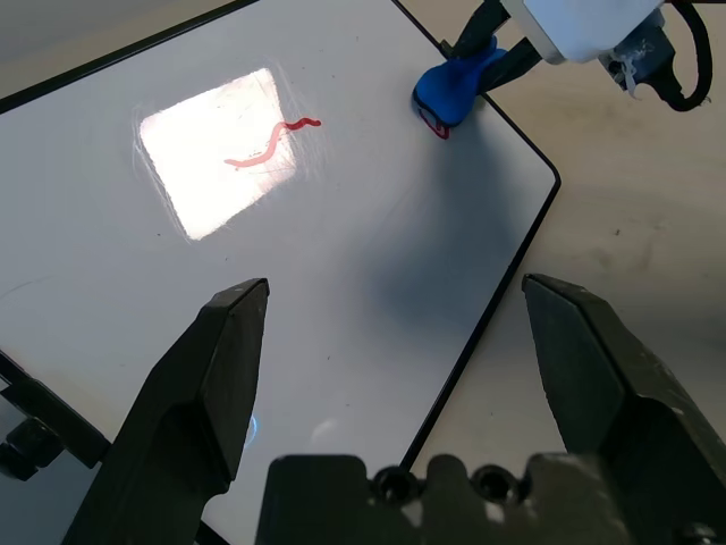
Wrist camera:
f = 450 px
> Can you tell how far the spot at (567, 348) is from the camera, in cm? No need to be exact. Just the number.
9
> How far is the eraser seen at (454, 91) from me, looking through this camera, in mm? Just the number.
272
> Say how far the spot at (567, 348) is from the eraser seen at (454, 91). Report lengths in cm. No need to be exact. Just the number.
22
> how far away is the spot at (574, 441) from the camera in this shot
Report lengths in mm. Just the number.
89
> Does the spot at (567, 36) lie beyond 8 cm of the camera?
Yes
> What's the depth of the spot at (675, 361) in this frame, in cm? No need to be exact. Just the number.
20
